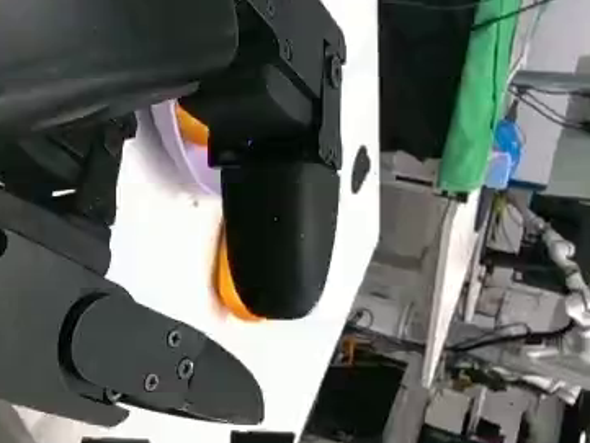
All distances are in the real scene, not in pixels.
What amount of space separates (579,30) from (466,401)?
10.378 feet

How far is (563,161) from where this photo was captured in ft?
4.778

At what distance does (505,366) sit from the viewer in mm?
2326

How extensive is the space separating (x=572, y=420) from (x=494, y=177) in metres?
4.044

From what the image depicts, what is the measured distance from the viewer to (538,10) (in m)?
1.336

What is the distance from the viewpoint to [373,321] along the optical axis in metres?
2.645

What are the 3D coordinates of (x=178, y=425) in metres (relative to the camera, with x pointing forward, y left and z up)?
(0.433, 0.080, -0.141)

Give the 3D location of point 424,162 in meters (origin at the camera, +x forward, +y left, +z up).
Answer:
(1.108, -0.216, 0.099)

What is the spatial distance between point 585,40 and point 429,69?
1457 millimetres

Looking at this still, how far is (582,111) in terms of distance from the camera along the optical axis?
5.053 ft

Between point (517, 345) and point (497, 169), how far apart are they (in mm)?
1080

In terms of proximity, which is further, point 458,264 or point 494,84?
point 458,264

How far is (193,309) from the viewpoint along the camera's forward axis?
424 millimetres

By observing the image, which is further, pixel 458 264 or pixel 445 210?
pixel 458 264

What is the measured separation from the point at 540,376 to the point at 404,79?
166.8 cm

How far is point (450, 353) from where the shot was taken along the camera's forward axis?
2.344m

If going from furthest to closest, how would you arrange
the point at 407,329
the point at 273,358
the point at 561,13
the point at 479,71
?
the point at 407,329 > the point at 561,13 > the point at 479,71 > the point at 273,358

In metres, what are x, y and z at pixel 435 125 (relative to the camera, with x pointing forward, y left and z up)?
(1.054, -0.223, 0.154)

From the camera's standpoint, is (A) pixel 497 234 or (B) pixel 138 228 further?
(A) pixel 497 234

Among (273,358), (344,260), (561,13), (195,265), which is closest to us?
(195,265)

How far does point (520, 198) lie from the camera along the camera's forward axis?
2.499 meters

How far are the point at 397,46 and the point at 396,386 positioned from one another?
6.536 feet

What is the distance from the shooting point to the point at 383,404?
2660mm
